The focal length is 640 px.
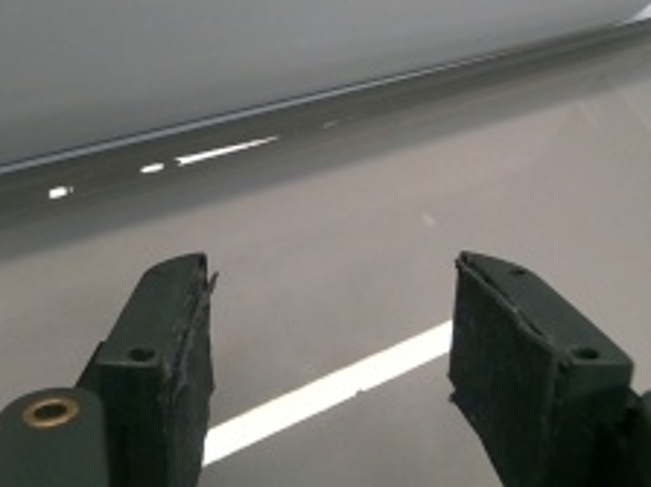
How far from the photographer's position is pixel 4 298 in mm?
118

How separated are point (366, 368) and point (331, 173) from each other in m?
0.052

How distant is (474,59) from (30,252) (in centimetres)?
13.6

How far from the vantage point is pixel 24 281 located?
0.397 ft

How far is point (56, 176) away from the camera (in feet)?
0.447

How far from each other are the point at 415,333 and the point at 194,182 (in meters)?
0.061

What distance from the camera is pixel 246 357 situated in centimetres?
12.3

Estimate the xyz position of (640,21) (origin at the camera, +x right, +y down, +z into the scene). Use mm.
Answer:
(107, -76, 230)

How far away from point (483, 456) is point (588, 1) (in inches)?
5.71

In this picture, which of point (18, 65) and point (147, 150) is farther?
point (147, 150)

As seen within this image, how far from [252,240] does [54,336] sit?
4.7 cm

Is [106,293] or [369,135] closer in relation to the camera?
[106,293]

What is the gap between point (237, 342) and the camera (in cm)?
12.5

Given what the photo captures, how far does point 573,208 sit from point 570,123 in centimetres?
3.3

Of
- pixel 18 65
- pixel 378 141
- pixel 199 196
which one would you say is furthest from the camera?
pixel 378 141

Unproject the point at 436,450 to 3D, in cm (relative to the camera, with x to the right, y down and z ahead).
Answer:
(2.1, 4.0, 12.2)

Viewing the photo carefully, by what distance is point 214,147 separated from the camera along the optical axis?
5.99 inches

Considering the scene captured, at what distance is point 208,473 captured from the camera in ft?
0.356

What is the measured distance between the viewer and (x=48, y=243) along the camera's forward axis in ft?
0.418

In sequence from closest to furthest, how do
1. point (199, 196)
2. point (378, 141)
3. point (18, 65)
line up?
1. point (18, 65)
2. point (199, 196)
3. point (378, 141)

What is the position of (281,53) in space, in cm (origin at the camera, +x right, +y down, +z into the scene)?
(-1.1, -4.4, 14.9)

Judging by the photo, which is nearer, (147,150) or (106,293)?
(106,293)

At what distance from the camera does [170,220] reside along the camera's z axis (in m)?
0.138
